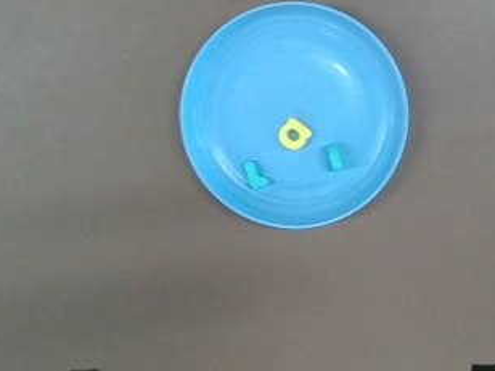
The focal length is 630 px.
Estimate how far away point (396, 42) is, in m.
0.555
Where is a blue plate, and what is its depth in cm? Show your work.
Position in the image: (294, 114)
Opposite edges: (180, 114), (407, 114)
Size in the image = 407 - 180 = 227 px
Actual size ≈ 19.7 cm
Distance = focal length · actual size / size in the image = 630 · 19.7 / 227 = 54.7 cm
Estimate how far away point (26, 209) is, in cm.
57.4
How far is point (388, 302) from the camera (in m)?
0.583
